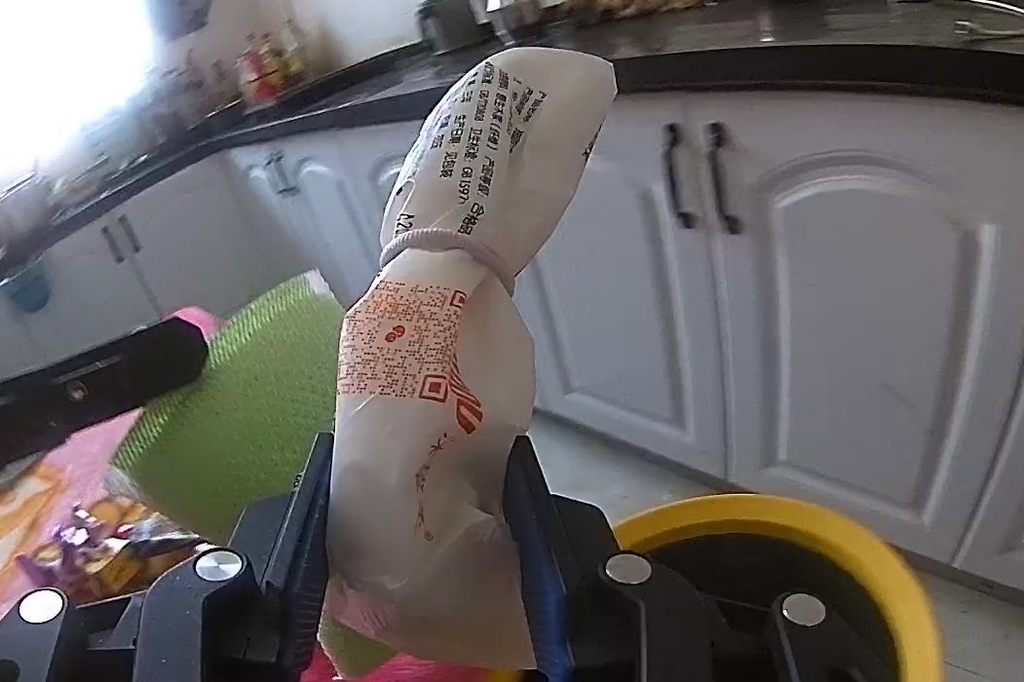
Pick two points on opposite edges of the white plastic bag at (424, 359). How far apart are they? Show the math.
Physical size ~ 3.8 cm
Opposite edges: (340, 348), (534, 374)
Apparent size = sqrt((534 - 340)**2 + (374 - 348)**2) = 196 px
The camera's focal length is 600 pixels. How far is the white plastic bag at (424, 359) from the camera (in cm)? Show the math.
Distance from the camera = focal length * physical size / apparent size = 600 * 3.8 / 196 = 11.6 cm
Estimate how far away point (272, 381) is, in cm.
16.1
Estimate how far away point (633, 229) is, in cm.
72.7
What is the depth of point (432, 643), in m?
0.10
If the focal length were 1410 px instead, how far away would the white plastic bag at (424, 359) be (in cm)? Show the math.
Distance from the camera = focal length * physical size / apparent size = 1410 * 3.8 / 196 = 27.3 cm
